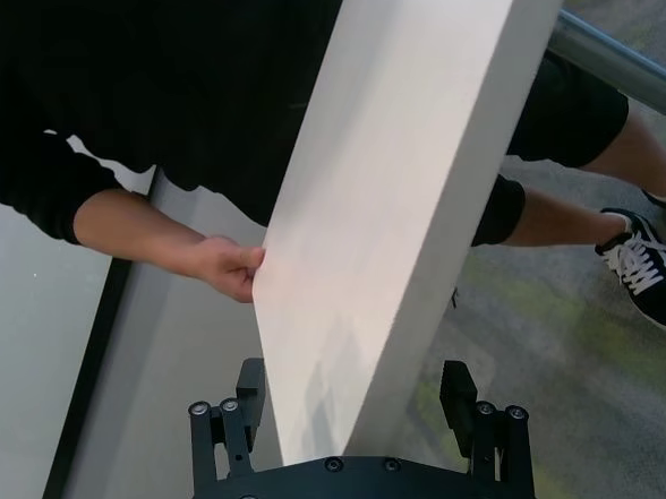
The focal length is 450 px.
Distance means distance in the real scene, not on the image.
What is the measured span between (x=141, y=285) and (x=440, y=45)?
1.331m

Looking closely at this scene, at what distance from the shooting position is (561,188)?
1.183m

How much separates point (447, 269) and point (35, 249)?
4.589 feet

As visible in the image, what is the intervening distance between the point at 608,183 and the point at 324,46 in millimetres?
835

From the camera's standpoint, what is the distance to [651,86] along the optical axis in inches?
14.45

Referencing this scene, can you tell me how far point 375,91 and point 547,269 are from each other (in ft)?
3.435

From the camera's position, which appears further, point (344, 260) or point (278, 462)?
point (278, 462)

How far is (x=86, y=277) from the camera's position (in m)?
1.287

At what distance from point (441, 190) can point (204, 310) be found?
135.4 centimetres

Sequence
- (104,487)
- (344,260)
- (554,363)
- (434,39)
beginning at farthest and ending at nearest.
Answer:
1. (104,487)
2. (554,363)
3. (344,260)
4. (434,39)

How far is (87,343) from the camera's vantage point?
1.323 metres

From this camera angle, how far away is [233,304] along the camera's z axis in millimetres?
1426

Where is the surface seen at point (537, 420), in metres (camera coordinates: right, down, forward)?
(0.475, 0.398, 1.025)

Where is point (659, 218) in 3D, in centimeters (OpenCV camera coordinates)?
(66.5, -6.2, 90.9)

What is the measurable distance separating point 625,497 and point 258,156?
884mm

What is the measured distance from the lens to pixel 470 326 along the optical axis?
1352mm

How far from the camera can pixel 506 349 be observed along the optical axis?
46.61 inches

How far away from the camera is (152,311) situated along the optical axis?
1.358 m

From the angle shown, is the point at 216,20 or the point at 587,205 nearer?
the point at 216,20

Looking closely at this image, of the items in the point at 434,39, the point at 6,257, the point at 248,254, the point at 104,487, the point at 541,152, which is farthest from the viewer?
the point at 104,487

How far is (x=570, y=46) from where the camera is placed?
1.133 ft

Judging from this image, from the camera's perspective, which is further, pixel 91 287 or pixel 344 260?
pixel 91 287

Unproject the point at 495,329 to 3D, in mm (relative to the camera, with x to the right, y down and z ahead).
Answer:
(456, 226, 1248)
